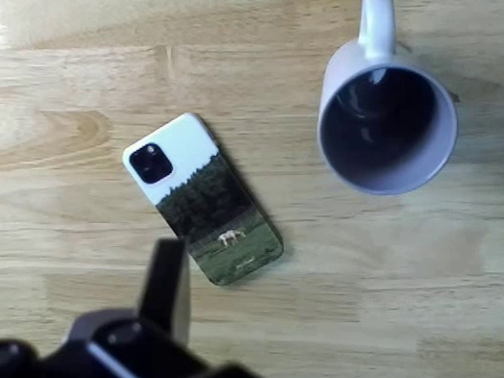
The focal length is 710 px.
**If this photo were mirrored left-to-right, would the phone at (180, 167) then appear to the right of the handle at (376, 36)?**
yes

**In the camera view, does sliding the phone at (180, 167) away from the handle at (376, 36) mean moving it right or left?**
left

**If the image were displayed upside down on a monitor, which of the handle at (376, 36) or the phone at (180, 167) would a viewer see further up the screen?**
the phone

